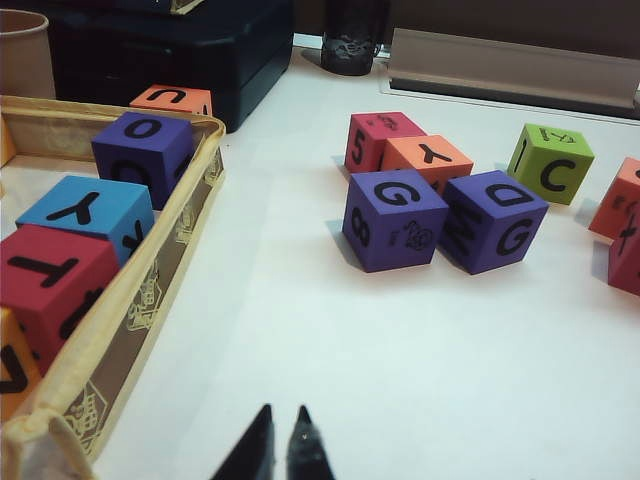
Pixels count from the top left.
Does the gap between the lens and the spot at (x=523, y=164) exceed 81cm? No.
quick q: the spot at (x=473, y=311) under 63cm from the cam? Yes.
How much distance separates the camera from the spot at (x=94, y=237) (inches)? ~9.3in.
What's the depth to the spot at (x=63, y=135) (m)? ~0.367m.
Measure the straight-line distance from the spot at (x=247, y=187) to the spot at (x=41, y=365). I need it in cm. ~20.7cm.
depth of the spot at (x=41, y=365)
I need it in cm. ~21.4cm.
